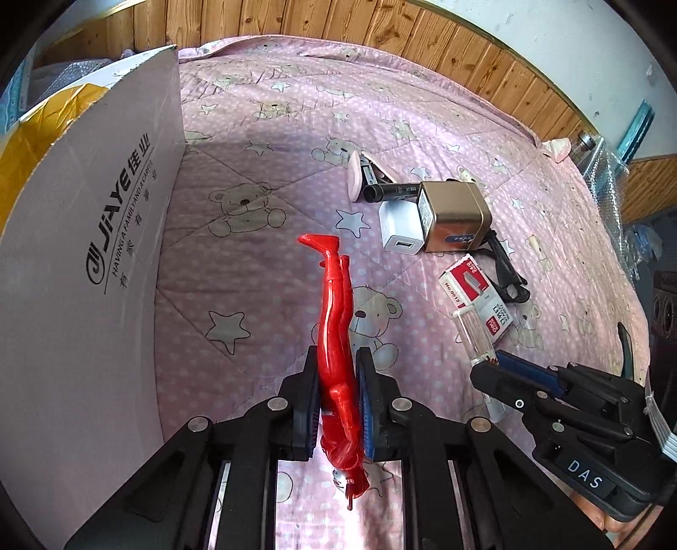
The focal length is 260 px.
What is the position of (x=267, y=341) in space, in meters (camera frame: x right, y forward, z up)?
(-0.044, 0.154, -0.034)

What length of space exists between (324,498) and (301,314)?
119 millimetres

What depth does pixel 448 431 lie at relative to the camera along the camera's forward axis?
7.0cm

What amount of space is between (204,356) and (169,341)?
2.7cm

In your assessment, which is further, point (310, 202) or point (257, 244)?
point (310, 202)

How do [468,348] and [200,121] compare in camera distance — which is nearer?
[468,348]

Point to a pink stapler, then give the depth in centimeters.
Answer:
(360,173), 20.7 centimeters

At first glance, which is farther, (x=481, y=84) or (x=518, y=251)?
(x=481, y=84)

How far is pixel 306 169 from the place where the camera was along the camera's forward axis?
231 mm

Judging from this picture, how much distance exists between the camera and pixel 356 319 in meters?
0.174

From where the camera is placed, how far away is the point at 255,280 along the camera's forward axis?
0.170 meters

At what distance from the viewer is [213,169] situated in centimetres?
20.9

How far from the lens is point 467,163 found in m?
0.319

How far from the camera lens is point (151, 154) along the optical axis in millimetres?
127

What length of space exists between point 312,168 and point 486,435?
0.246 meters

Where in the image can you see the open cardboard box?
[85,236]

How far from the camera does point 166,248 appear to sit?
0.164 metres

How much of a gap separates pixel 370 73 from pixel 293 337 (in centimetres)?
55.8

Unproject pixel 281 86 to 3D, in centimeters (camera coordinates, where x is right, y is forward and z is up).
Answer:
(-8.9, 30.7, 31.0)
